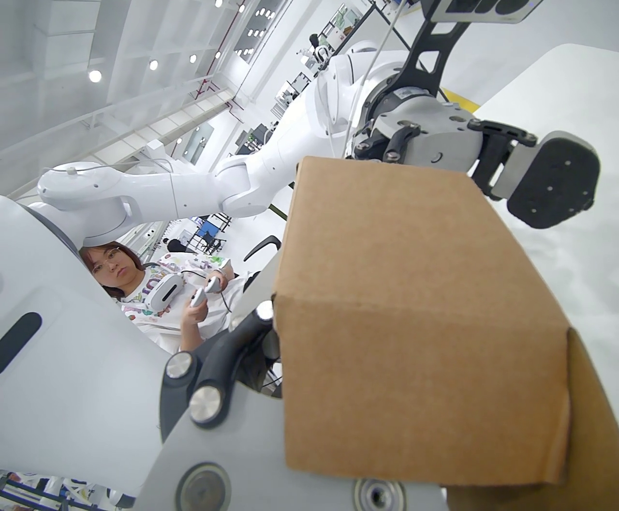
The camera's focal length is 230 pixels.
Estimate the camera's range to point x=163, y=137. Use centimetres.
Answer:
That's 551.2 centimetres.
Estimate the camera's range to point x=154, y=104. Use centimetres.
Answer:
That's 543.1 centimetres.
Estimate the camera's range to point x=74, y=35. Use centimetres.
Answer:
That's 317.3 centimetres.
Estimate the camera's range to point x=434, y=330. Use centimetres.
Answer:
That's 5.4 centimetres.
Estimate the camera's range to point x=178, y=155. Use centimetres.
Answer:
That's 614.7 centimetres.
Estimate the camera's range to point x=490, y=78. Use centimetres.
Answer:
That's 124.1 centimetres.
